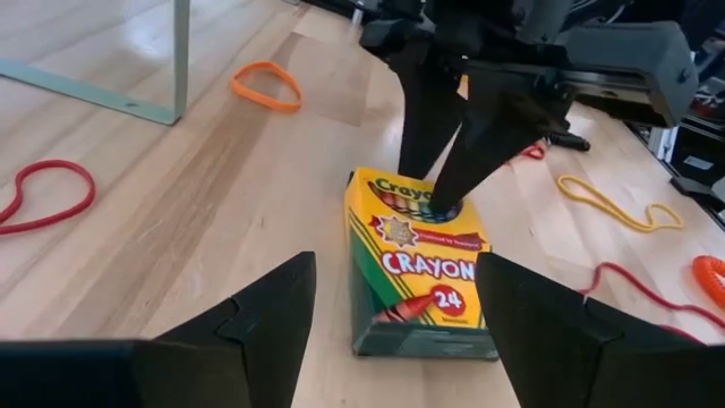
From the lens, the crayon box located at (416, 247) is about 177 millimetres away.
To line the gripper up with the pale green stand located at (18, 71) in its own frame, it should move 215 millimetres left and 57 millimetres up.
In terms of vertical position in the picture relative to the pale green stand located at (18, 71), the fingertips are further down.
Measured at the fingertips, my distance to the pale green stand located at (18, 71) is 259 millimetres.
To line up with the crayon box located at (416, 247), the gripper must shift right.
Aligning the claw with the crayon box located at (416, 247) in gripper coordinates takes 14 millimetres right and 23 millimetres down.
